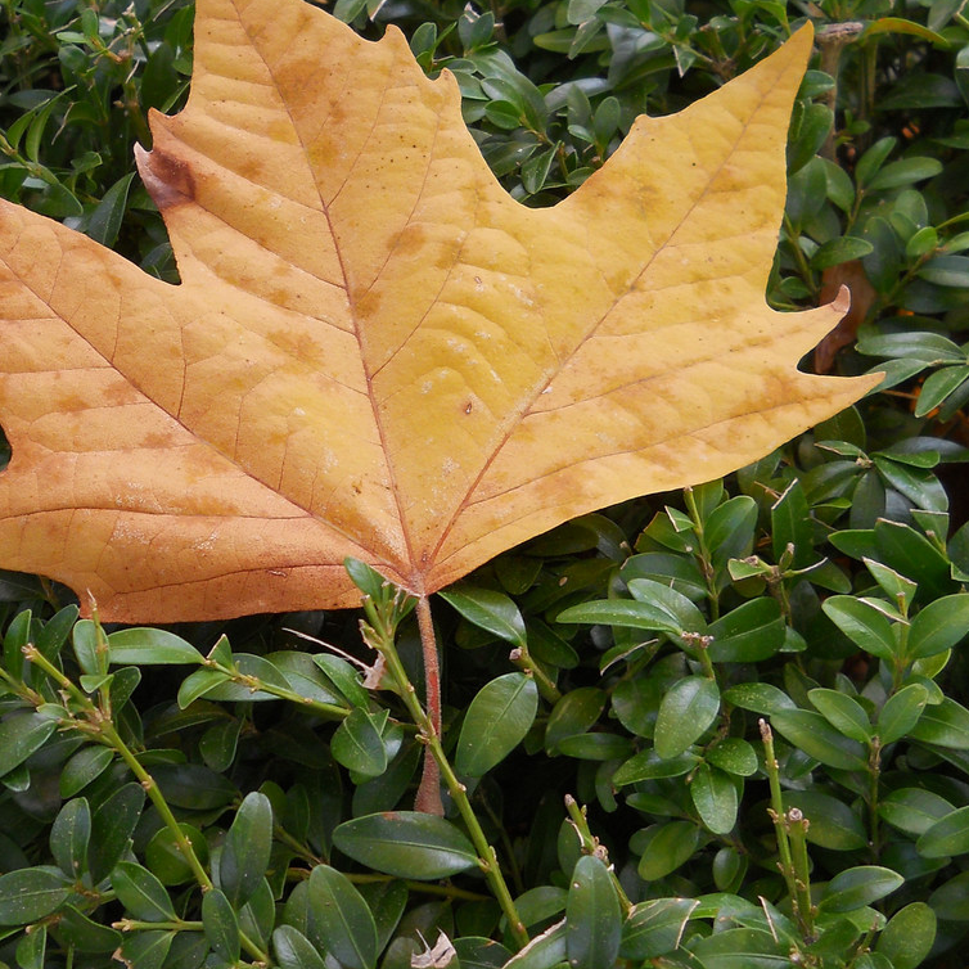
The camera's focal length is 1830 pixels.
Depth estimate for the small green leaf at (406, 844), please. Tell me briefly. -> About 292 mm from the camera.
Camera-to-spot at pixel (384, 521) range? Tell me briefly. -> 314 mm or so.
What's the camera's distance to the orange leaf fragment at (361, 329)? Answer in a sentence. -> Its depth is about 326 mm.
For this image, determine the depth of the spot at pixel (896, 298). Answer in a sentence. -> That's 354 mm.
The spot at pixel (743, 427) — depth? Answer in a sentence. -> The spot at pixel (743, 427) sits about 310 mm away.
